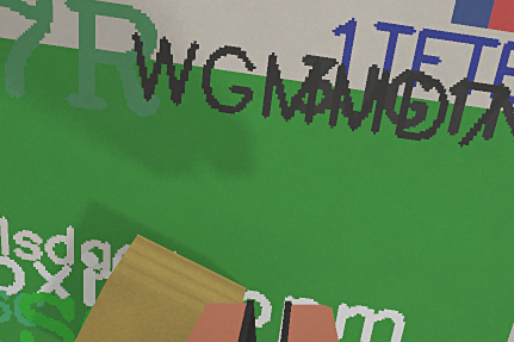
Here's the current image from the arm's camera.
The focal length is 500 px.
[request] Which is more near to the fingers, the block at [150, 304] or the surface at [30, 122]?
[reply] The block at [150, 304] sits closer.
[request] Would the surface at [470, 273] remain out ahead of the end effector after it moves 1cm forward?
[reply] Yes
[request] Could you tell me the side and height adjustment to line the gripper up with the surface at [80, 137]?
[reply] Move 4.6cm to the left and 2.1cm up.
